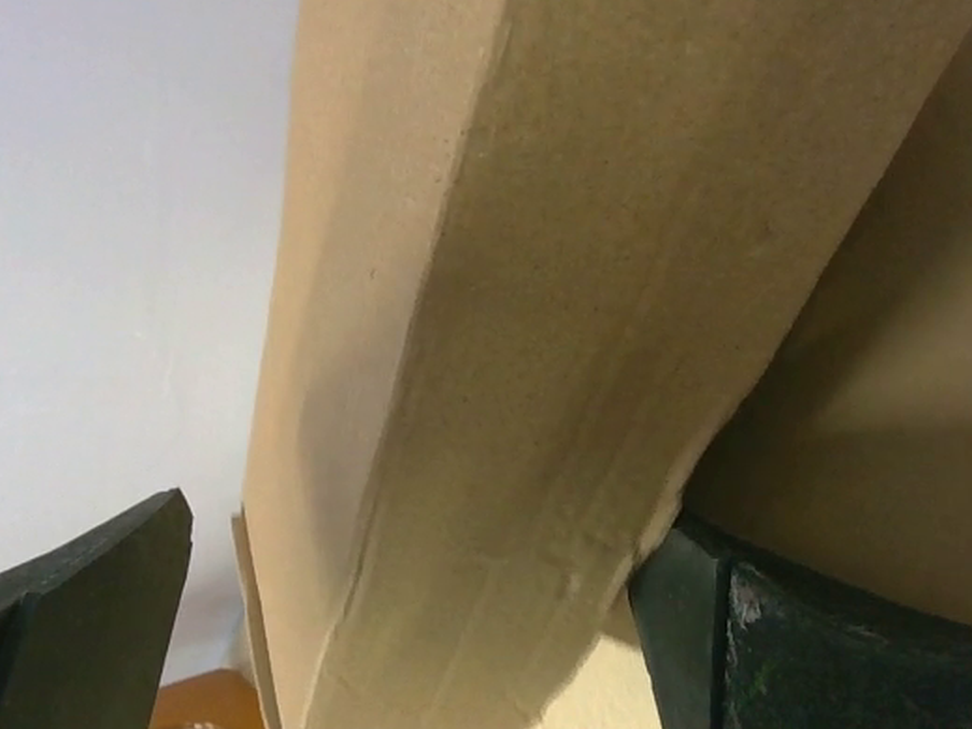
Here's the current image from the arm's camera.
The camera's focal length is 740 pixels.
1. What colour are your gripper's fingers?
They are a very dark, greenish black.
2. Left or right of the claw is the cardboard box near (546,309)?
right
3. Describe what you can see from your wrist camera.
Brown cardboard with creased folds fills most of the view, running diagonally between two dark gripper fingers at the lower left and lower right. A pale, plain surface is visible on the left, and there is a bit of something orange at the bottom left. The area on the right is in shadow.
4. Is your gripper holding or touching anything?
The right finger appears to be touching the edge of a cardboard flap, which lies between the two fingers, but I can't tell whether it is gripped.
